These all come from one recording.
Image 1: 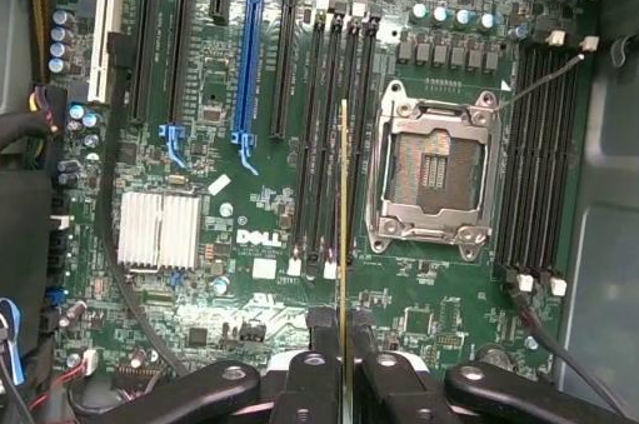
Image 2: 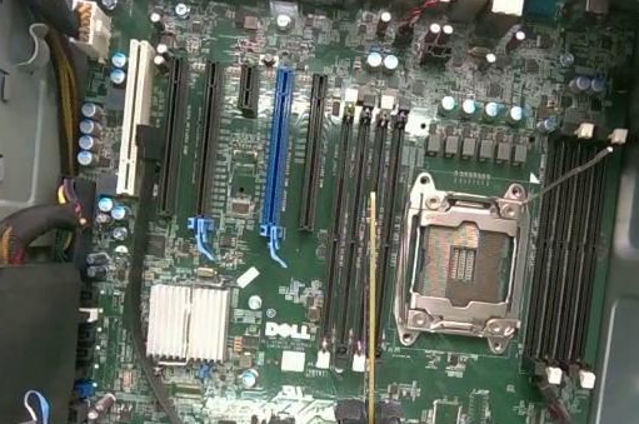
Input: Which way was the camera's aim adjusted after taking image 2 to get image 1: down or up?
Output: down
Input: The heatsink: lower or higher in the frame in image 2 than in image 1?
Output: lower
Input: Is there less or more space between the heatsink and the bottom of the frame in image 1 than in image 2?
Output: more
